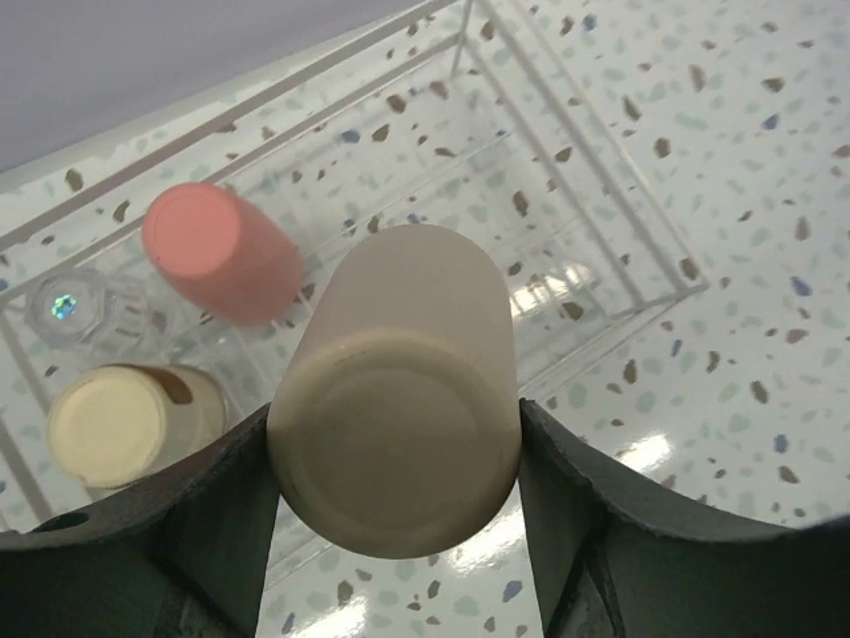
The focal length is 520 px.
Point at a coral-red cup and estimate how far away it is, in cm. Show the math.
Pixel: (219, 253)
Edge pixels: (190, 301), (254, 205)
Apparent size = sqrt((254 - 190)^2 + (301 - 205)^2) = 115 px
True size ≈ 6.5 cm
Depth = focal length * true size / apparent size = 520 * 6.5 / 115 = 29.4 cm
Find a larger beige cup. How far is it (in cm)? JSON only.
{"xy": [399, 399], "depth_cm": 11.5}
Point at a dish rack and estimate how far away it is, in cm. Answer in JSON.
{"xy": [585, 173], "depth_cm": 45.3}
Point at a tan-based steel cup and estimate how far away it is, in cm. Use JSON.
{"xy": [120, 425], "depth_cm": 27.4}
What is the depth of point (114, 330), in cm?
30.5
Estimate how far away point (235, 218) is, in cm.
27.1
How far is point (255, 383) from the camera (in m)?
0.41
